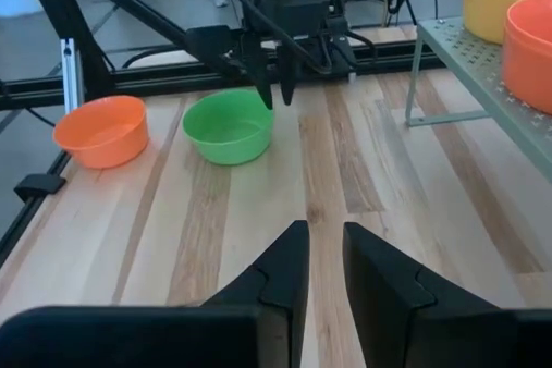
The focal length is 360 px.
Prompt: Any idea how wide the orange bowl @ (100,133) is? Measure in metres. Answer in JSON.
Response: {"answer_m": 0.110}

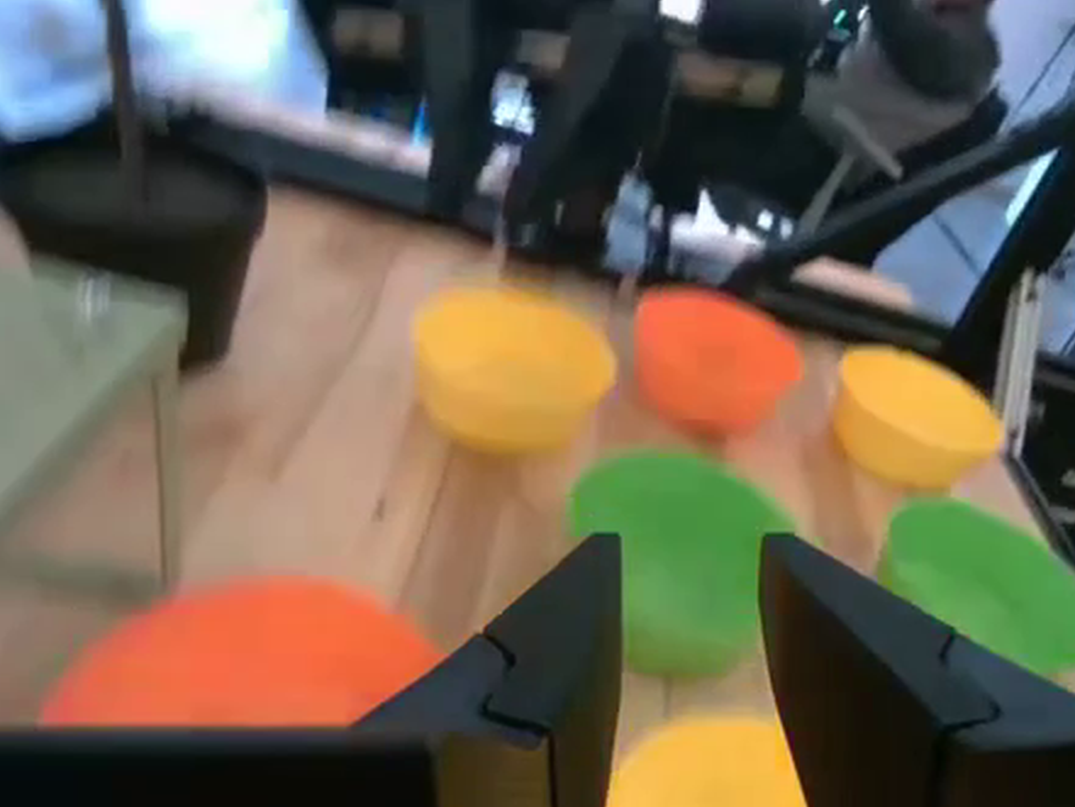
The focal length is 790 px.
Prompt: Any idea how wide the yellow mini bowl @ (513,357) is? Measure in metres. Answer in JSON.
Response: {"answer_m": 0.115}

